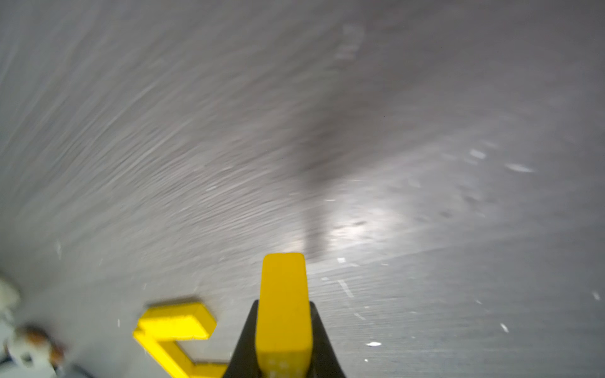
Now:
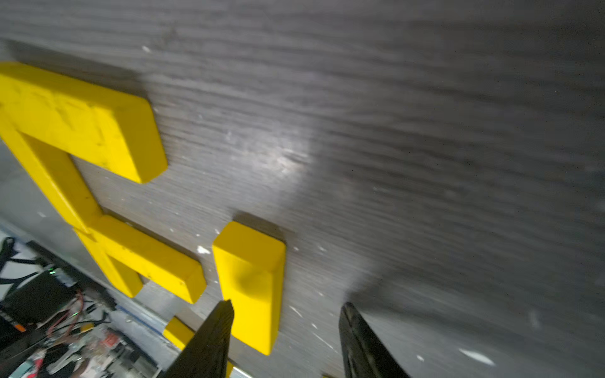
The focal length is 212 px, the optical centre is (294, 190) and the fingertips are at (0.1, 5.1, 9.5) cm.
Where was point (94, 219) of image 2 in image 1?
[191, 370]
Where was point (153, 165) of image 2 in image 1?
[211, 326]
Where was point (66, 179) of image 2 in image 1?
[176, 354]
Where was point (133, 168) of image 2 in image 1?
[203, 333]
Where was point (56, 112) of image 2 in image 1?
[171, 324]
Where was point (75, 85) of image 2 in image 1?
[175, 310]
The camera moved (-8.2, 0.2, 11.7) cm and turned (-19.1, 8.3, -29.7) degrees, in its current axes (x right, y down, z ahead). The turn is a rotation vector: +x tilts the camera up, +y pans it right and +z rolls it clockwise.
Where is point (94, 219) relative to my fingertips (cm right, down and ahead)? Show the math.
Same point in image 1: (191, 370)
Lens distortion: small, but non-square pixels can throw off triangulation
Depth ~ 15.6 cm
Right of the camera ~ -14.8 cm
Down from the camera ~ 2.0 cm
Offset = (right, down, depth) - fingertips = (-14.8, 2.0, 15.6) - (0.1, 5.1, 9.5) = (-14.9, -3.1, 6.1) cm
Between the fingers? no
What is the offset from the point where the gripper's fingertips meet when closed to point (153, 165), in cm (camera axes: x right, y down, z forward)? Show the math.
Same point in image 1: (211, 326)
Lens distortion: small, but non-square pixels can throw off triangulation
Depth ~ 8.8 cm
Right of the camera = (x - centre x) * depth / focal length = (153 - 294) * 8.8 / 212 = -5.9 cm
Down from the camera = (y - centre y) * depth / focal length = (165 - 190) * 8.8 / 212 = -1.0 cm
Offset = (right, down, depth) - fingertips = (-5.9, -1.0, 8.8) - (0.1, 5.1, 9.5) = (-6.0, -6.1, -0.7) cm
Between the fingers? no
